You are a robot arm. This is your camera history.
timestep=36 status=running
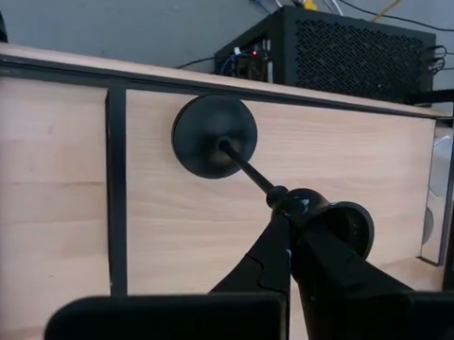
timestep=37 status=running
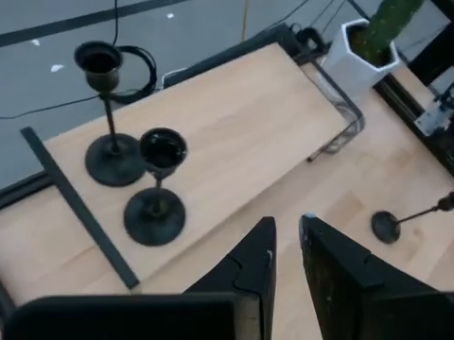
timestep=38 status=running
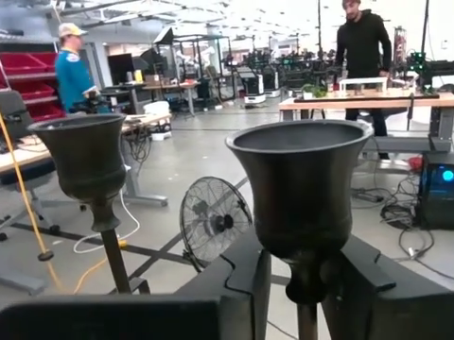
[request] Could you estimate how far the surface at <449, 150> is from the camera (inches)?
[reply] 79.4 inches.
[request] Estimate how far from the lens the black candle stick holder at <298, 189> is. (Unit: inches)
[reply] 2.7 inches.
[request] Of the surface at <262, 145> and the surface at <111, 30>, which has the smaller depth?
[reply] The surface at <262, 145>.
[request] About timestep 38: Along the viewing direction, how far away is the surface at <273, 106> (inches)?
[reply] 214.0 inches.
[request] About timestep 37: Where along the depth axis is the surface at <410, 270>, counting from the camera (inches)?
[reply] 22.8 inches.
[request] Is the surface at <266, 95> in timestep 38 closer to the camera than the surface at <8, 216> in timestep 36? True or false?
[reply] False.
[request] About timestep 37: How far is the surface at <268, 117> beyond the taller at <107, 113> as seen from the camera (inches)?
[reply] 6.7 inches.
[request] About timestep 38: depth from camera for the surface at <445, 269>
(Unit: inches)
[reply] 61.7 inches.
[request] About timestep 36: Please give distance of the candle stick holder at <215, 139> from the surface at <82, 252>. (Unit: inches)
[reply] 10.4 inches.
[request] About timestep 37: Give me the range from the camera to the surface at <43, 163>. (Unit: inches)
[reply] 13.1 inches.
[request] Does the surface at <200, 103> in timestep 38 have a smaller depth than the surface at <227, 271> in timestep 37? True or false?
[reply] False.
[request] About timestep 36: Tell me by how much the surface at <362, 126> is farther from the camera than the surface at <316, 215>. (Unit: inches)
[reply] 9.6 inches.
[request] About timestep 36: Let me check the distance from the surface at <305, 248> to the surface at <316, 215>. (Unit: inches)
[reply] 0.9 inches.
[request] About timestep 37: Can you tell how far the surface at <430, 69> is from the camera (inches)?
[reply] 38.5 inches.
